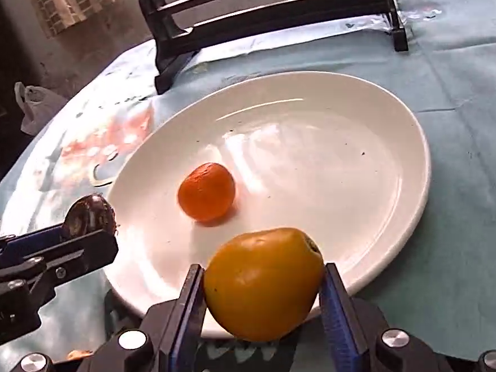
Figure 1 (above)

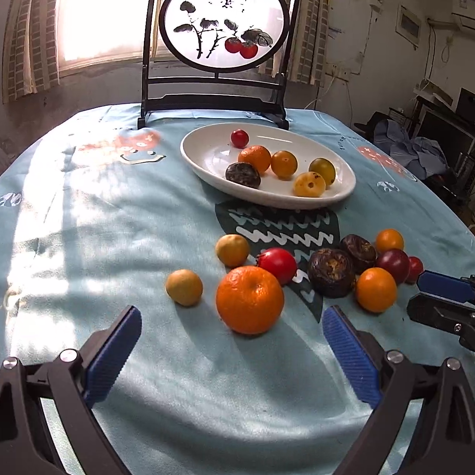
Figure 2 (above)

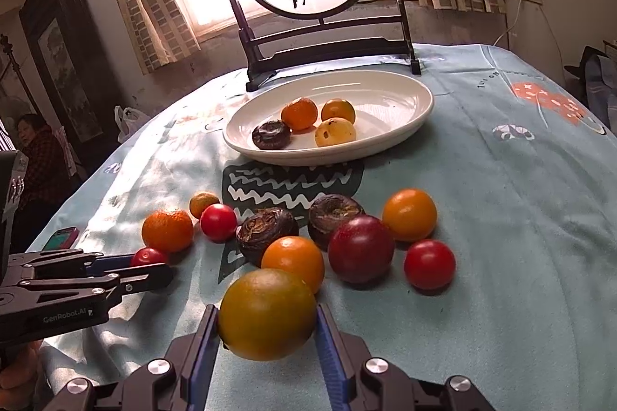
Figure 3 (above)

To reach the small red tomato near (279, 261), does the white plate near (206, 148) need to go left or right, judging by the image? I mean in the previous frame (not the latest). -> Right.
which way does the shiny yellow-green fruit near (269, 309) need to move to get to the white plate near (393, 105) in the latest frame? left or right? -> Right.
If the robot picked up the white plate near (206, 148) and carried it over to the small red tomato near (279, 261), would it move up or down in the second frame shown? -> Down.
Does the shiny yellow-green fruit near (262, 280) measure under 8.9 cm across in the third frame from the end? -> Yes.
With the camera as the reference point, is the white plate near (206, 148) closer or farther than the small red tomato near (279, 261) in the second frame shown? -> Farther.
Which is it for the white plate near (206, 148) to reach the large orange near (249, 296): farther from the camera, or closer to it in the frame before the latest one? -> Closer.
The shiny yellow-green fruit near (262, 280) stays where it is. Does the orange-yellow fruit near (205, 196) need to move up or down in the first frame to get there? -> Down.
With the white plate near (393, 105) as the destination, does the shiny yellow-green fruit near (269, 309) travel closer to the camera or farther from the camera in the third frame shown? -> Farther.
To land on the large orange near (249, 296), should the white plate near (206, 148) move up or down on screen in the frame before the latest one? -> Down.
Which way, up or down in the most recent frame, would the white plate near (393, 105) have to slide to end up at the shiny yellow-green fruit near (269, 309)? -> Down.
